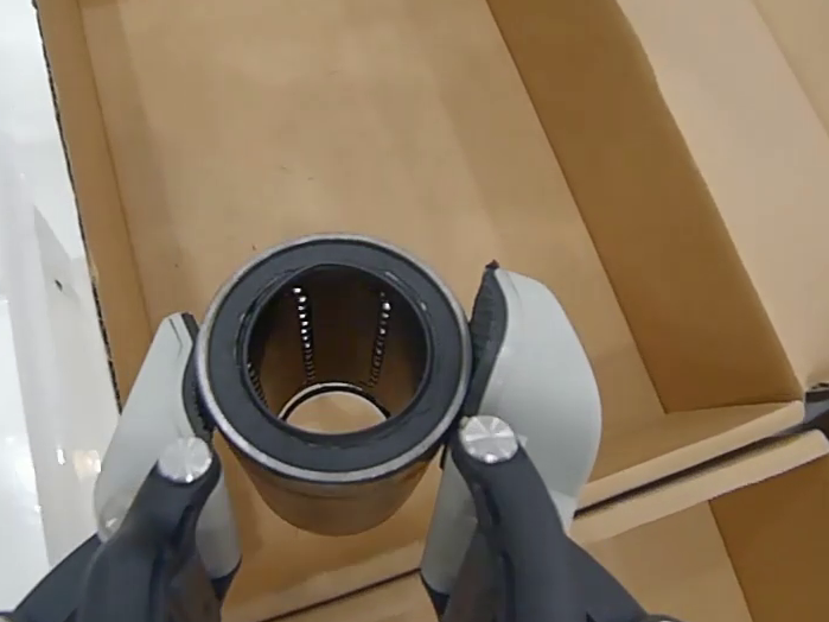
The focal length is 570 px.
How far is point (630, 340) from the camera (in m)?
0.25
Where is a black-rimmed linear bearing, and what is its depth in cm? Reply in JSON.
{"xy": [327, 488], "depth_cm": 9.8}
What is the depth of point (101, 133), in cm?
24.3
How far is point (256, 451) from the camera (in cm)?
9.8
